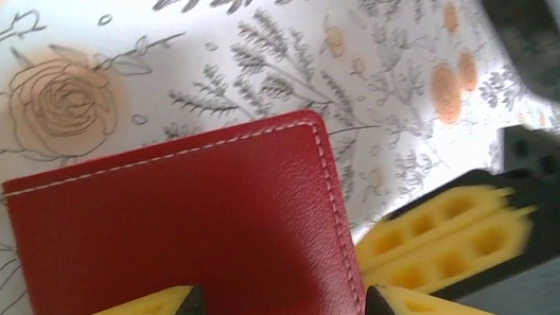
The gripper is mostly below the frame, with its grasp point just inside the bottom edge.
Sideways adjustment for the red card holder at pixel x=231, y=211 in centimetres?
=> 1.3 centimeters to the left
To aim at the red card holder, must I shift up or down in what my camera sees?
a: up
b: down
=> a
Guess how far the red card holder is from the lens.
a: 10.0 centimeters
b: 14.7 centimeters
=> a
